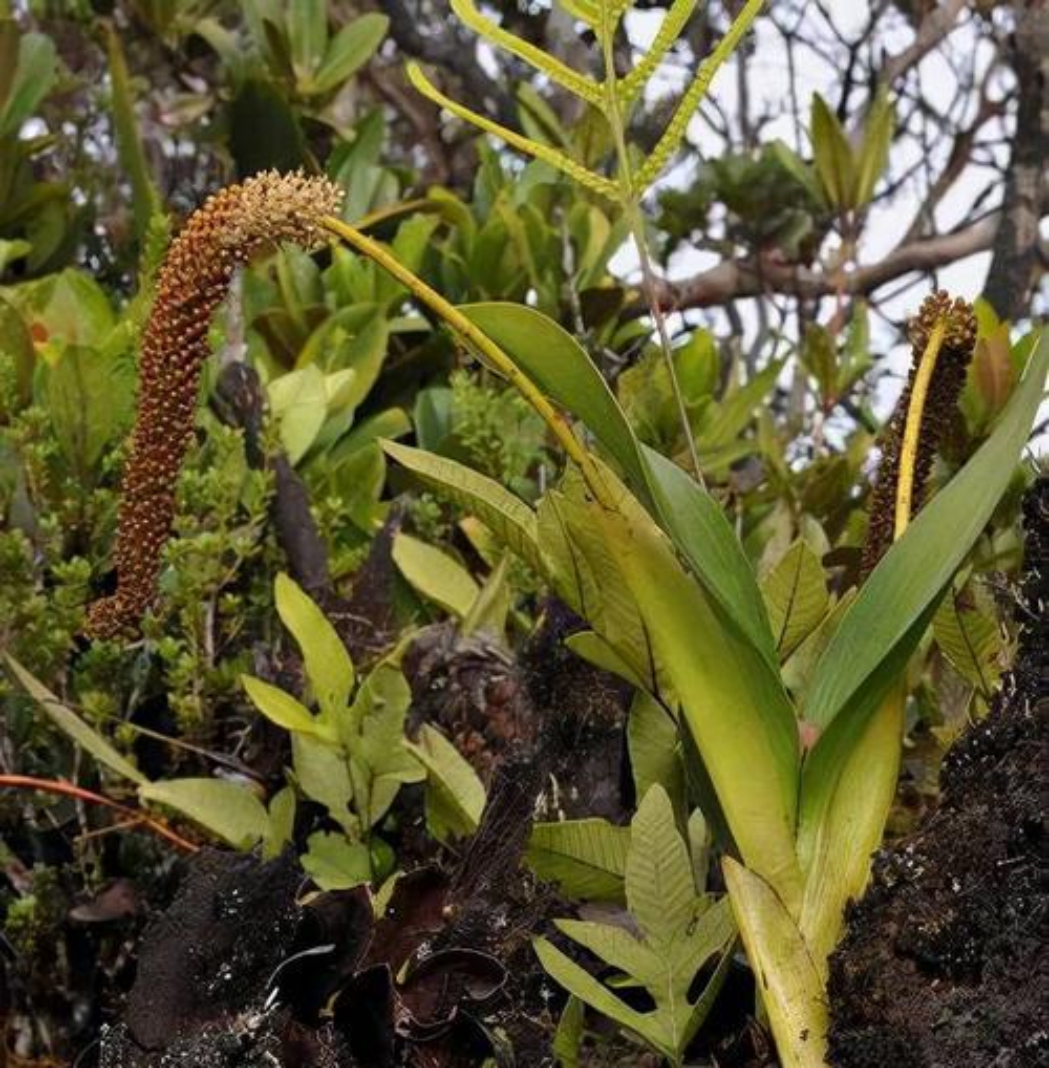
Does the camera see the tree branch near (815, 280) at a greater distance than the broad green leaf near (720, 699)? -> yes
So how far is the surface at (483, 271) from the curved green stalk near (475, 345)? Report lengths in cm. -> Roughly 63.0 centimeters in a straight line.
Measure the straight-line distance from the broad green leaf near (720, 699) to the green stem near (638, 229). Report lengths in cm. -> About 13.6 centimeters.
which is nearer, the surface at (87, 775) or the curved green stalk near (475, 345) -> Should be the curved green stalk near (475, 345).
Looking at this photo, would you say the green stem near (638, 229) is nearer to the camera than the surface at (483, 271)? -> yes
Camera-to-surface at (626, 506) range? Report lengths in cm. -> It's 80.6 centimeters away.
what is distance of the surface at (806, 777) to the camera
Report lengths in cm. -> About 78.8 centimeters from the camera.
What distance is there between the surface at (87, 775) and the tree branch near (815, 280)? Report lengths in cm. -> It comes to 107.1 centimeters.
